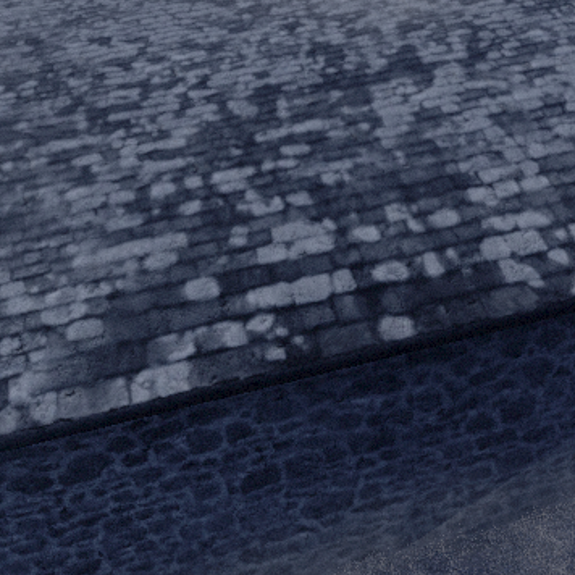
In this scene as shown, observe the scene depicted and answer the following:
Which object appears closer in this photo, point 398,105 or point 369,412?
point 369,412

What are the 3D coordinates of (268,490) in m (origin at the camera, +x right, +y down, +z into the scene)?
(-0.18, 2.08, 5.08)

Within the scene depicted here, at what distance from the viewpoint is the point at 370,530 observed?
533 centimetres

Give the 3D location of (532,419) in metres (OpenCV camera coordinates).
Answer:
(2.68, 1.45, 5.34)

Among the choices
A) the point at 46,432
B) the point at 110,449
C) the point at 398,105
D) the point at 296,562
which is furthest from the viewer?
the point at 398,105

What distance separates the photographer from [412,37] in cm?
763

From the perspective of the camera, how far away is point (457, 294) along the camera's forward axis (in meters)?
5.03

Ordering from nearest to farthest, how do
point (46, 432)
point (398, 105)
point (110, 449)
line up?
point (46, 432) < point (110, 449) < point (398, 105)

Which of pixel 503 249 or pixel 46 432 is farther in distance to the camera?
pixel 503 249

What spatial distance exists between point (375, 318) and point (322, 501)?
2016 millimetres

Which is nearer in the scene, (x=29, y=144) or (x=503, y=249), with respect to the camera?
(x=503, y=249)

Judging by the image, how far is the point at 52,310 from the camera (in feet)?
17.0

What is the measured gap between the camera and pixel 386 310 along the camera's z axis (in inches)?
196

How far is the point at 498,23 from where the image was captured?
7.72 m

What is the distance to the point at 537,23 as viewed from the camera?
7.66m

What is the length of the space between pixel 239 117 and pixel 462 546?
577cm

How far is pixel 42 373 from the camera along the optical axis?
15.7 feet

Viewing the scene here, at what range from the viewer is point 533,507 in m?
5.47

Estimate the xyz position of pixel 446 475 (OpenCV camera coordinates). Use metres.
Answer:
(1.74, 2.06, 5.33)

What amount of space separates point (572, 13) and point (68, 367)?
324 inches

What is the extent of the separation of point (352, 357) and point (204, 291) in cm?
162

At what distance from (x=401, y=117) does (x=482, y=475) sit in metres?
4.39

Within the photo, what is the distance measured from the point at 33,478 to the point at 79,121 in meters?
4.41
